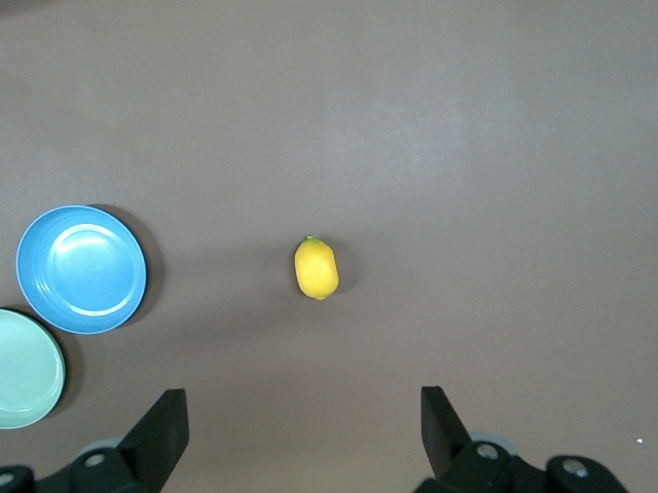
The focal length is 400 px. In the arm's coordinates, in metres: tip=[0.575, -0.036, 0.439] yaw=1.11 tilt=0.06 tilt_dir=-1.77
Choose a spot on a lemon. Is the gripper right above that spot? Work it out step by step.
Lemon: pixel (316, 269)
Spot straight below the gripper: (337, 249)
Offset right in the picture: about -0.028 m
Offset up in the picture: about -0.018 m
Picture right, in the arm's axes = (cos(yaw), sin(yaw)) = (cos(1.11), sin(1.11)) = (0.445, 0.896)
Picture up, in the arm's axes = (-sin(yaw), cos(yaw)) = (-0.896, 0.445)
Move = offset right * picture right + offset up * picture up = -0.028 * (0.445, 0.896) + (-0.018) * (-0.896, 0.445) = (0.004, -0.033) m
Target = tip + move = (0.575, -0.036) + (0.004, -0.033) = (0.579, -0.069) m
Distance to move = sqrt(0.004^2 + (-0.033)^2) = 0.033 m
Lined up (within 0.02 m)? 0.033 >= 0.02, so no
